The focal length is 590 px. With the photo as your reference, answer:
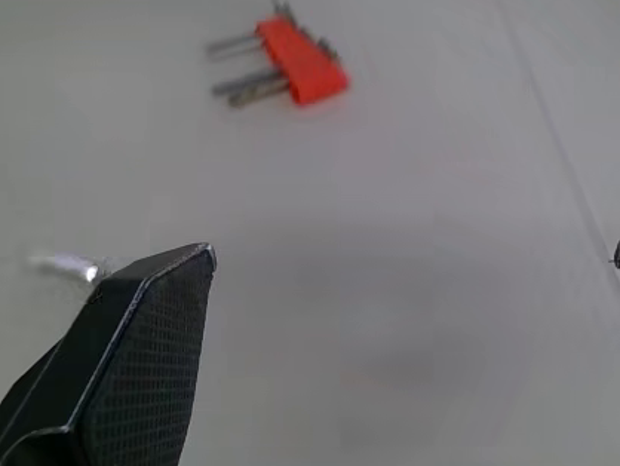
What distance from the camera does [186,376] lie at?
0.087 meters

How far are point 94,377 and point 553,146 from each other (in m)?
0.314

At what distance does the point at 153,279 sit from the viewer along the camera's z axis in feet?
0.255

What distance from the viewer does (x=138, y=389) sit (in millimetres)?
70

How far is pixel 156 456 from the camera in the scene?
2.91 inches

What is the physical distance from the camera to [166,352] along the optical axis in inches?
3.13

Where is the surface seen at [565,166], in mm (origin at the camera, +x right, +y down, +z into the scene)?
(142, -37, 319)

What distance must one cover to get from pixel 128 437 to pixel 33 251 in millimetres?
165

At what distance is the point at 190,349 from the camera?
9.0cm

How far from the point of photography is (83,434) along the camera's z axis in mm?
59

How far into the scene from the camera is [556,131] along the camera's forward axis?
1.091 ft

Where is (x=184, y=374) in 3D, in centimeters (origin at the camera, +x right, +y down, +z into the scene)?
(-1.8, 2.1, 8.6)

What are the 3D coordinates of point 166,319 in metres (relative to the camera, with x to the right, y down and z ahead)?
(-0.019, 0.012, 0.080)

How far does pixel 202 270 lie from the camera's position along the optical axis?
9.9 cm
